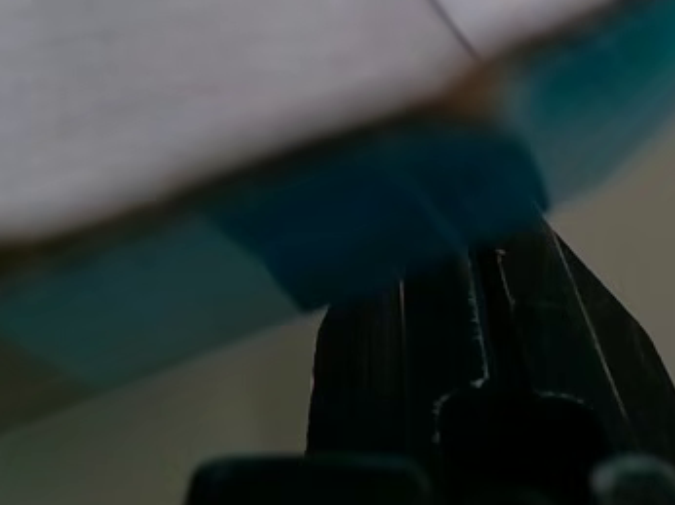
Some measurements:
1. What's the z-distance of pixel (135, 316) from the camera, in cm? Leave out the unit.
9.3
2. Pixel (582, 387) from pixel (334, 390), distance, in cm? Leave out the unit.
2.2
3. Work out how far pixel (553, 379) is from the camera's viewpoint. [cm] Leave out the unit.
6.8
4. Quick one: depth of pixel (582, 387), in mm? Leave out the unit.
69
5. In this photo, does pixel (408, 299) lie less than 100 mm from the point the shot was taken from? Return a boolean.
true
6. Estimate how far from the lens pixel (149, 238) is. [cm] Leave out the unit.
8.3
